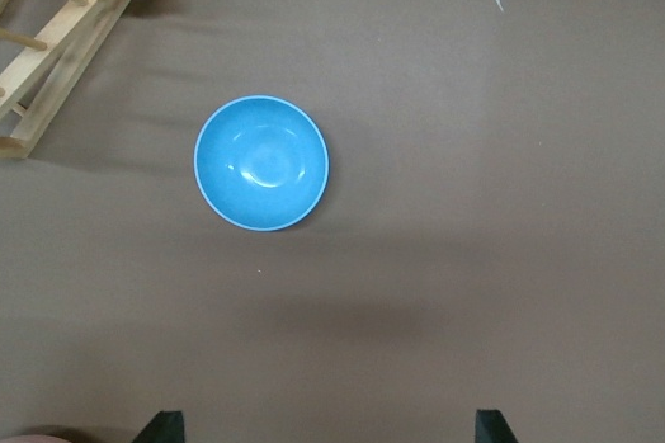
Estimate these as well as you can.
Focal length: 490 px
Input: How wide is the blue bowl, so I know how far to open the claw?
[a] 0.14 m
[b] 0.29 m
Output: a
